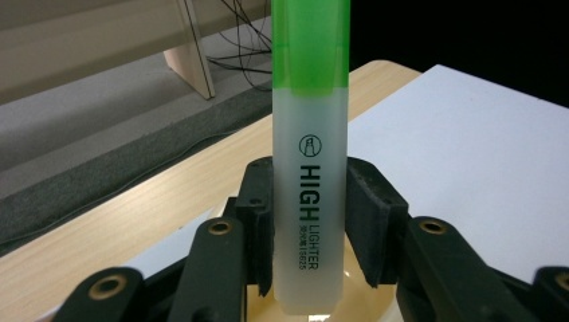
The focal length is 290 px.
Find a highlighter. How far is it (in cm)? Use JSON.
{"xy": [310, 22], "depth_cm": 8.1}
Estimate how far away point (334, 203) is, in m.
0.09
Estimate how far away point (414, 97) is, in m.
0.36
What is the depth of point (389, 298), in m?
0.20
